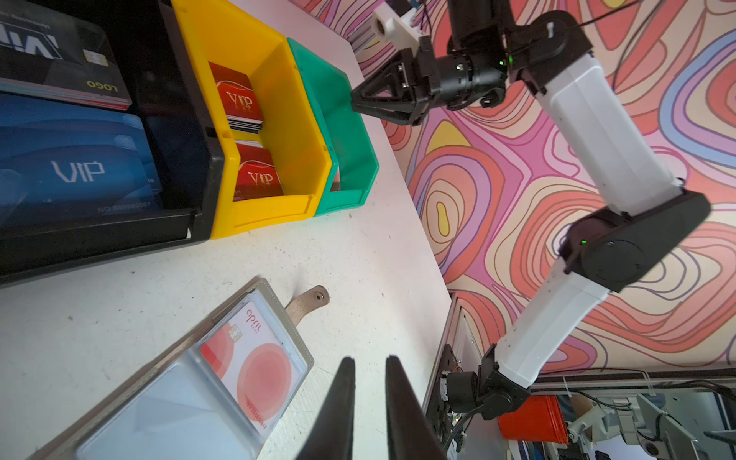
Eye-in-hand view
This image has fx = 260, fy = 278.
**Question:** which way does the card holder seen at 191,382 move in the image to get to the cards, up or down?
**Answer:** up

**Question:** Based on this photo, does the cards appear right of the end effector?
**Answer:** no

**Question:** If the card holder seen at 191,382 stays put, must the gripper move to the right to align with it?
**Answer:** no

**Question:** Picture-wise, does getting the cards to the black bin seen at 100,239 require moving it down or up?
**Answer:** down

**Question:** So in this frame, is the black bin seen at 100,239 off to the right or the left of the gripper?
**Answer:** left

**Question:** With the cards as the destination, does the black bin seen at 100,239 travel closer to the camera or farther from the camera?
**Answer:** farther

**Question:** In comparison to the cards, how is the card holder seen at 191,382 placed relative to the camera: farther or closer?
**Answer:** closer

